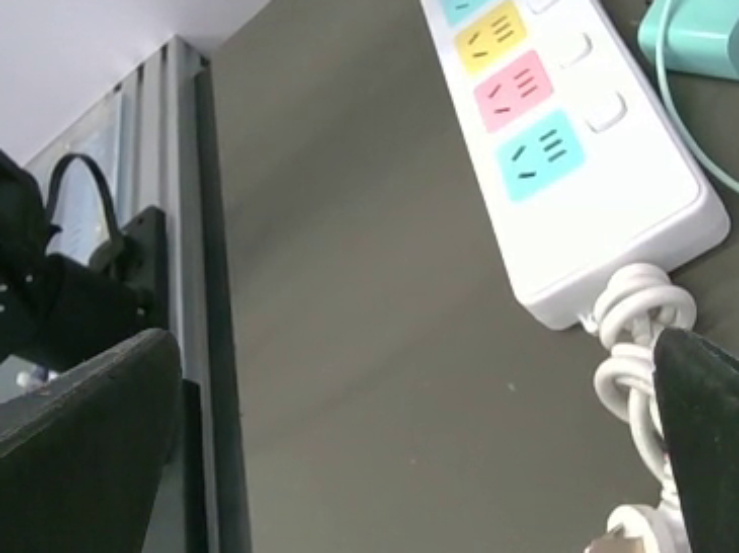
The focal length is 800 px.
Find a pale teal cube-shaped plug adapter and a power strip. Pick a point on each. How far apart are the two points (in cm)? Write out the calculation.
Pale teal cube-shaped plug adapter: pixel (713, 41), depth ≈ 30.1 cm
Power strip: pixel (592, 187), depth ≈ 29.5 cm
Gap in the image plane ≈ 7.4 cm
Depth gap = 30.1 − 29.5 = 0.6 cm
Straight-line distance = √(gap in the image plane² + depth gap²) = √(7.4² + 0.6²) = 7.4 cm
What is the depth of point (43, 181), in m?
0.699
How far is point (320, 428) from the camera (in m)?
0.362
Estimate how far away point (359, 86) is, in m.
0.478
